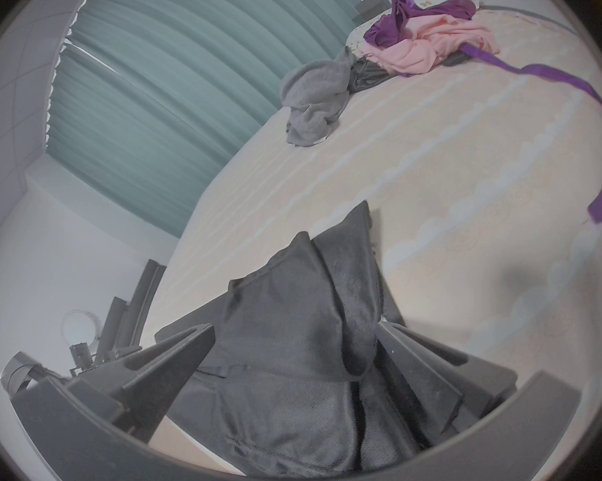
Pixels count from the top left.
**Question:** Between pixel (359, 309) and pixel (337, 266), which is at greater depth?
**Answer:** Pixel (337, 266)

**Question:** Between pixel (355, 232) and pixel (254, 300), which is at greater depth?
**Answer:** Pixel (254, 300)

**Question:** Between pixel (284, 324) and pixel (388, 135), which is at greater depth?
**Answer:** Pixel (388, 135)

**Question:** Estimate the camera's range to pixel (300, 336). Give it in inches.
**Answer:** 5.3 inches

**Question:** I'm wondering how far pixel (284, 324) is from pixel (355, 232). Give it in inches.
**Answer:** 4.1 inches

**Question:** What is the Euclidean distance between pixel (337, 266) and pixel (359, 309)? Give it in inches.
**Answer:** 1.7 inches

